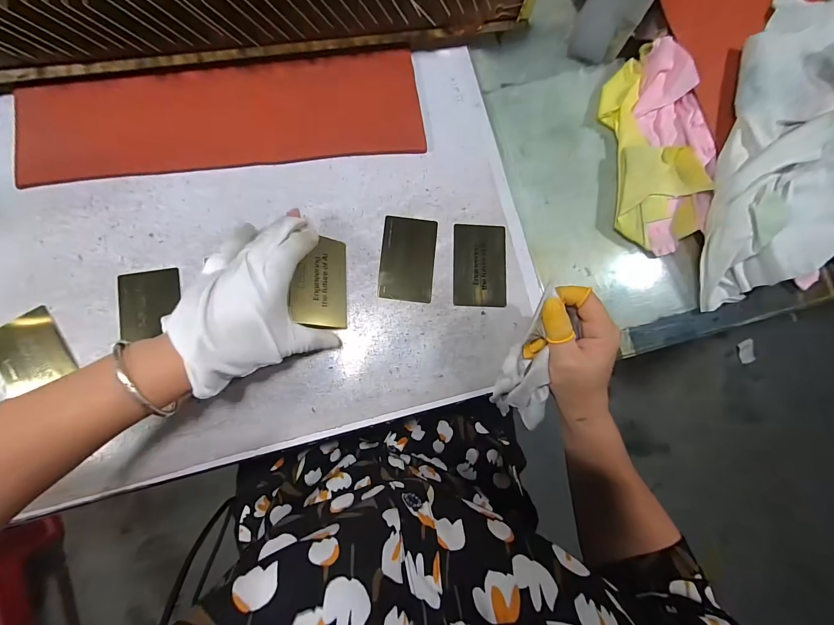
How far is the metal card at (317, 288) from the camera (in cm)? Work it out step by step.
Edge pixels: (320, 236), (320, 328)
Actual size ≈ 8.5 cm
Size in pixels = 328 - 236 = 92 px
Focal length ≈ 350 px
Distance from the camera = focal length × actual size / size in pixels = 350 × 8.5 / 92 = 32.3 cm
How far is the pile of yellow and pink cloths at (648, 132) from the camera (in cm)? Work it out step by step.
Edge pixels: (643, 46), (675, 250)
Actual size ≈ 22.1 cm
Size in pixels = √((675 - 643)² + (250 - 46)²) = 206 px
Distance from the camera = focal length × actual size / size in pixels = 350 × 22.1 / 206 = 37.5 cm
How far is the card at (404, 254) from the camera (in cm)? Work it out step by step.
Edge pixels: (410, 218), (402, 300)
Actual size ≈ 8.2 cm
Size in pixels = √((410 - 402)² + (300 - 218)²) = 82 px
Distance from the camera = focal length × actual size / size in pixels = 350 × 8.2 / 82 = 35.0 cm
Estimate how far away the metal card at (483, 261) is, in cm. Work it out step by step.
Edge pixels: (480, 225), (479, 306)
Actual size ≈ 8.1 cm
Size in pixels = √((480 - 479)² + (306 - 225)²) = 81 px
Distance from the camera = focal length × actual size / size in pixels = 350 × 8.1 / 81 = 35.0 cm
